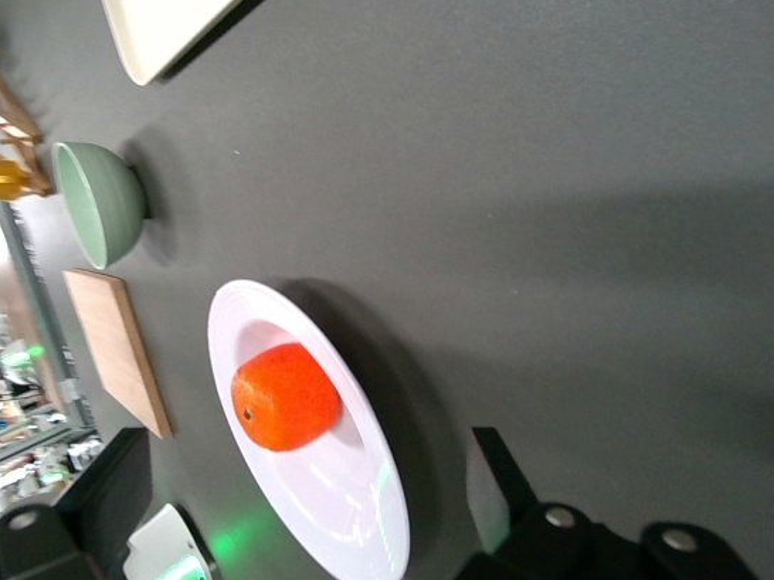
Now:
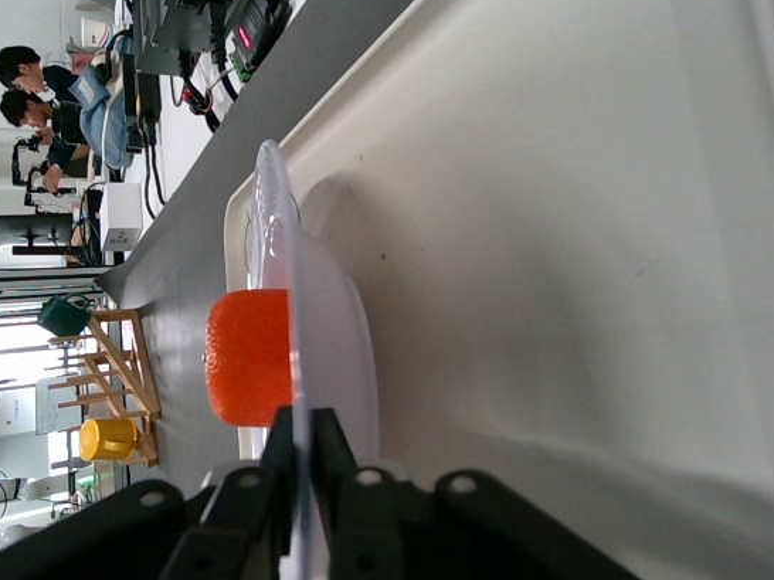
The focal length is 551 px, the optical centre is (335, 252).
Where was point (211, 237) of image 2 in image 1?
out of view
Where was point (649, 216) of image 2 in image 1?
out of view
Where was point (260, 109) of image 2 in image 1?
out of view
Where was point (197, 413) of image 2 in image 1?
[69, 64]
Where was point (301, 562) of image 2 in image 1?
out of view
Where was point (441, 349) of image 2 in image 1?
out of view
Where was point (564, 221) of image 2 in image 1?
out of view
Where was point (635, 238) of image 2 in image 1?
out of view
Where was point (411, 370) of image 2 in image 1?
out of view
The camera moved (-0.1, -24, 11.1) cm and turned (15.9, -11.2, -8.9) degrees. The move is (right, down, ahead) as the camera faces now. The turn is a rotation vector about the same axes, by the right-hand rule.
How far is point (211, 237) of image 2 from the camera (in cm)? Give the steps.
Same point in image 1: out of view, so can't triangulate
Estimated depth ~ 52.2 cm
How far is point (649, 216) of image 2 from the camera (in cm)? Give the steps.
Same point in image 1: out of view, so can't triangulate
Estimated depth ~ 13.1 cm
